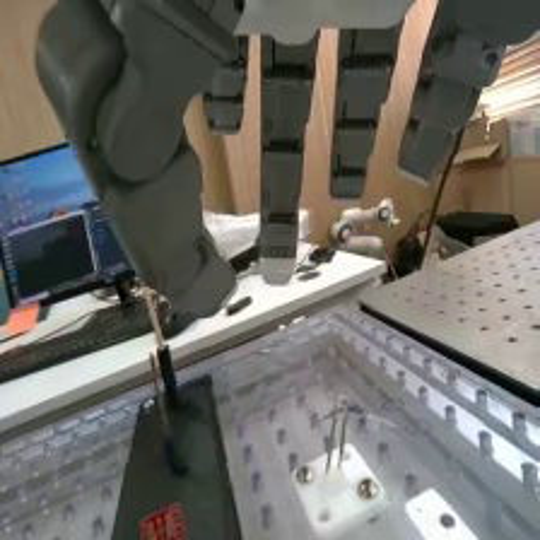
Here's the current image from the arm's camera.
Could you work out the distance between the dark plate @ [182, 464] and the white plate @ [336, 492]?
4 in.
Please compute the straight-line distance between the spot at [403, 232] and the spot at [227, 514].
125 in.
Depth comparison between the white plate @ [336, 492] and the spot at [18, 39]: which is farther?
The spot at [18, 39].
